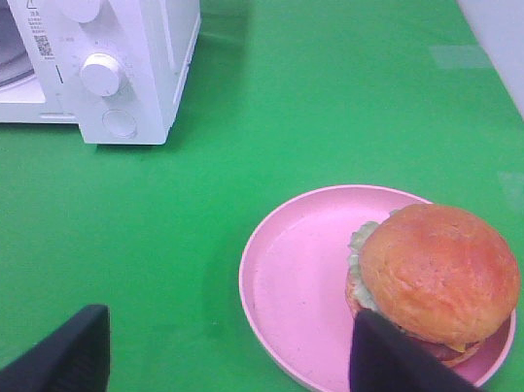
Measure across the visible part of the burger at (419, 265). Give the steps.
True size ≈ 11.7 cm
Edges: (357, 230), (508, 317)
Size in the image = sqrt((508 - 357)^2 + (317 - 230)^2) = 174 px
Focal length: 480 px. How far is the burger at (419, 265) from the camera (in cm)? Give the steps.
Distance = focal length * true size / size in the image = 480 * 11.7 / 174 = 32.3 cm
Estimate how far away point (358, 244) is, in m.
0.368
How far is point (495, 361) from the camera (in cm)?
33.5
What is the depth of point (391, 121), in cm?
55.6
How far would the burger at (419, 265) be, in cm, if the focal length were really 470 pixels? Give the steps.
Distance = focal length * true size / size in the image = 470 * 11.7 / 174 = 31.6 cm
